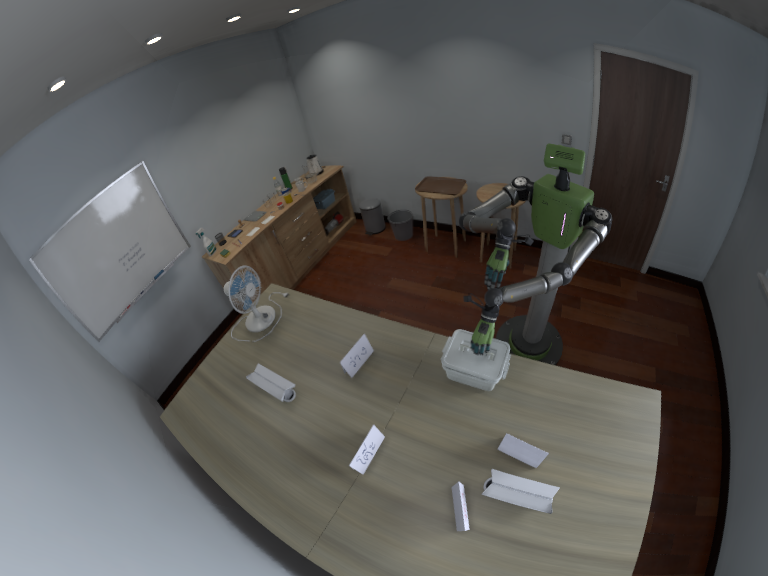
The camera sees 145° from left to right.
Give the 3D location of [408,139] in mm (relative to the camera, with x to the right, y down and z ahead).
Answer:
(242, -1469, 2752)

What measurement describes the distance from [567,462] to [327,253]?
122.01 inches

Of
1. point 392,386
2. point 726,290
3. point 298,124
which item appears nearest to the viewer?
point 392,386

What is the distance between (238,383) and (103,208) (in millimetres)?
1725

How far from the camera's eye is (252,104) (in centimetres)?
246.2

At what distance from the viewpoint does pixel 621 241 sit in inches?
90.02

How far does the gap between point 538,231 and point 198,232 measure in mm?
2530

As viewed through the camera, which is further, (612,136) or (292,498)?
(612,136)

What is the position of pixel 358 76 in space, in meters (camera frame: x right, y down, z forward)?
(-0.248, -2.059, 2.452)

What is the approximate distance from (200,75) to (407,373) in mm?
2898

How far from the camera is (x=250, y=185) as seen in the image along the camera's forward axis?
2.766m

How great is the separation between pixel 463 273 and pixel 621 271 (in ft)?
5.542

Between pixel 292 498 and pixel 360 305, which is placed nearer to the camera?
pixel 292 498

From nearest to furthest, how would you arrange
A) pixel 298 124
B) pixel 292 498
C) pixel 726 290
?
pixel 292 498 → pixel 726 290 → pixel 298 124

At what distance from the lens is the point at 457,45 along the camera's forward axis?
1.865 meters

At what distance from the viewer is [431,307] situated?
2.590m

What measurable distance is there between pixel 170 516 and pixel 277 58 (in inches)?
148.18

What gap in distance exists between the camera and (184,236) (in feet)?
7.376

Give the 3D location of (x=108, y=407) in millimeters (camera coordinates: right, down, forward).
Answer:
(-1407, 610, 1008)

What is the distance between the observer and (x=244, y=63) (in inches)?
86.15

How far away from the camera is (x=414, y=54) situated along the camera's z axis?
2078 mm

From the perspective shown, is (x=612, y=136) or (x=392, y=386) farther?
(x=612, y=136)

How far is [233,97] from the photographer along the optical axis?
225.0cm
